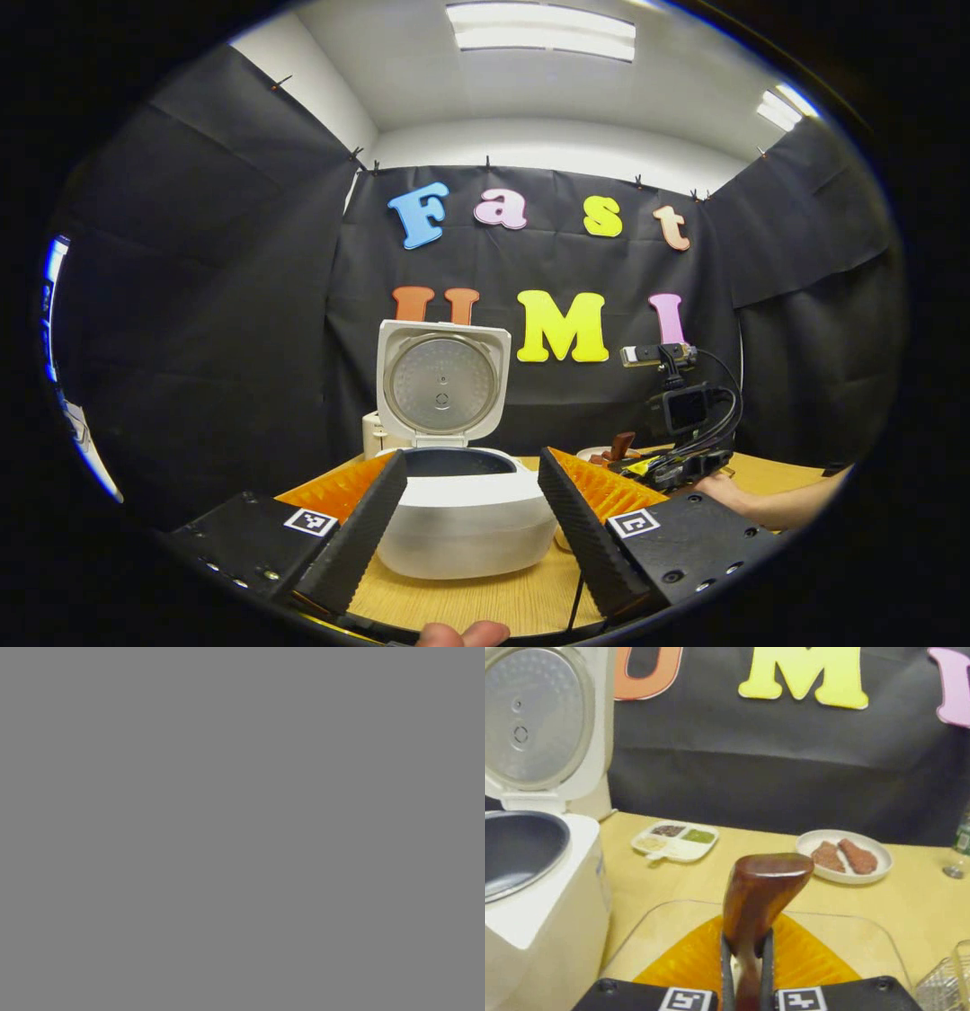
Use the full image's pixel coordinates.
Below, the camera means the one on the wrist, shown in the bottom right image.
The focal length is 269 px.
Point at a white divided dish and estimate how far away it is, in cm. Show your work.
Pixel: (674, 841)
Opposite edges: (633, 838), (715, 845)
Size in pixels = sqrt((715 - 633)**2 + (845 - 838)**2) = 82 px
Real size ~ 17.8 cm
Depth = focal length * real size / size in pixels = 269 * 17.8 / 82 = 58.4 cm
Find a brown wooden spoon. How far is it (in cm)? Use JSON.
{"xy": [763, 889], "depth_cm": 8.9}
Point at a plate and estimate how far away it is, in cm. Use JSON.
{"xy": [873, 870], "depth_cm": 47.9}
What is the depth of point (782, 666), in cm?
63.0
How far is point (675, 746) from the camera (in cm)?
71.4
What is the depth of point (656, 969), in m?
0.082
